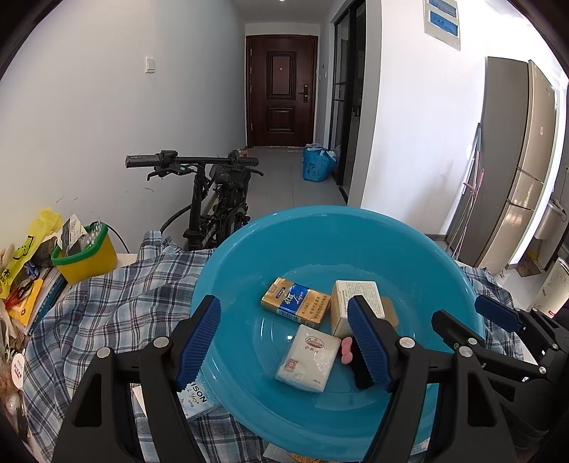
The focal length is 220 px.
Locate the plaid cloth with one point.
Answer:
(117, 303)

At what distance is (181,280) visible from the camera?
0.315 meters

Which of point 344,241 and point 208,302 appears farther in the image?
point 344,241

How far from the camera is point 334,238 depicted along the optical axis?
0.352 metres

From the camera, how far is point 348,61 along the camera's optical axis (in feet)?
5.114

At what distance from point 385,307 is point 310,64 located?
3.994 meters

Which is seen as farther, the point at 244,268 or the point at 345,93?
the point at 345,93

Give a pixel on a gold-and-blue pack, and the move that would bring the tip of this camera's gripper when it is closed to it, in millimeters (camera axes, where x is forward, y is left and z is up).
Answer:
(294,303), offset (162, -15, -51)

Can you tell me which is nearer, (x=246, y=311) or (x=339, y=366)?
(x=339, y=366)

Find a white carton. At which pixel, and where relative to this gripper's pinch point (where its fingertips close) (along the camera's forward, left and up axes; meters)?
[366, 288], offset (0.134, -0.106, -0.027)

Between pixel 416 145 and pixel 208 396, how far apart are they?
64.03 inches

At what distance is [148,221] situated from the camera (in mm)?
996

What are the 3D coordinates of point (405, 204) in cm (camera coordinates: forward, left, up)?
(148.7, -92.9, 27.4)

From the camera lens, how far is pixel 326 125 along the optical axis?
9.070 feet

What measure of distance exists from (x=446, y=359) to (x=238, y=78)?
3.524 meters

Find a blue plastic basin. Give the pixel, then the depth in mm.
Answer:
(248, 256), 293 mm

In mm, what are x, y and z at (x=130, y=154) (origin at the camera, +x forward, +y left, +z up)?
(771, 714, 399)

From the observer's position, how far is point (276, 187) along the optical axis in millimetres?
2388

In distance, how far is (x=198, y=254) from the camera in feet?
1.270

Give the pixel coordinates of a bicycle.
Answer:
(213,199)

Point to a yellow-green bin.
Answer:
(85, 256)

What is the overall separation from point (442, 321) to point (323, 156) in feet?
8.206

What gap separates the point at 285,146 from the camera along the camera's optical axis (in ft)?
12.470
